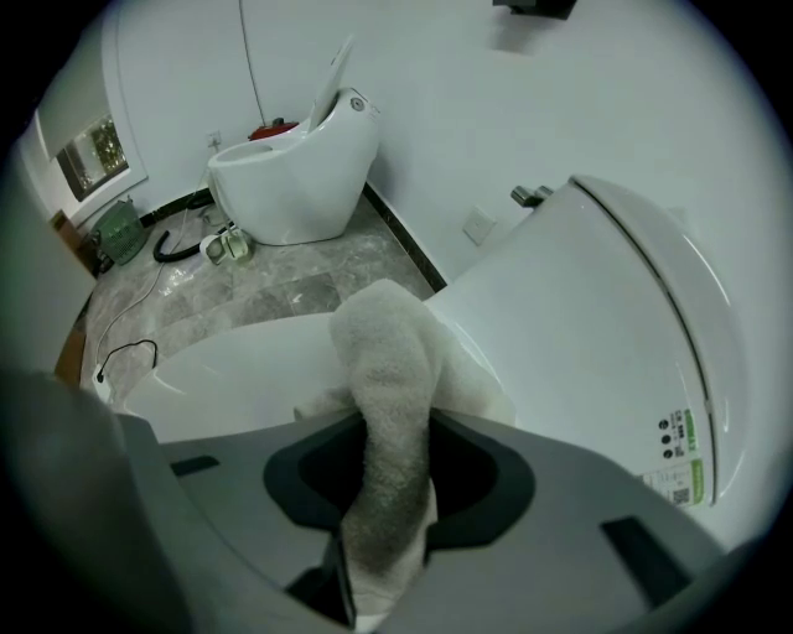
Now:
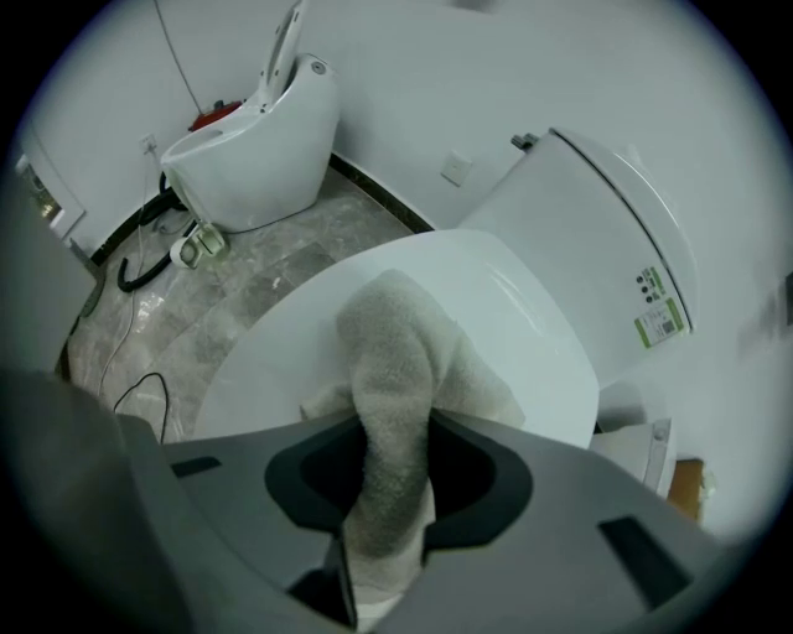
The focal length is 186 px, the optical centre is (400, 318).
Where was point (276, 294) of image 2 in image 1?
[274, 313]
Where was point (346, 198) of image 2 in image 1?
[373, 236]
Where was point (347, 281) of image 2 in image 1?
[227, 353]
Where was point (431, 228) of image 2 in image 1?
[445, 283]
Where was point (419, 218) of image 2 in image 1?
[435, 271]
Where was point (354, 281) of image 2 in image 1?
[233, 355]
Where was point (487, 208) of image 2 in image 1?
[469, 283]
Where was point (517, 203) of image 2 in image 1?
[506, 283]
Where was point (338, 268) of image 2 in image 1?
[228, 335]
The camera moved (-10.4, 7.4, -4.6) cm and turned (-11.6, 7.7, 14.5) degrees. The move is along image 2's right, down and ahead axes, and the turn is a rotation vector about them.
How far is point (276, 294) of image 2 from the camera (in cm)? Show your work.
In image 1: (274, 313)
Lens distortion: too large to triangulate
Estimated depth ≈ 57.5 cm
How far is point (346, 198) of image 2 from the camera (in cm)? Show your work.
In image 1: (373, 236)
Lens distortion: too large to triangulate
Estimated depth ≈ 82.0 cm
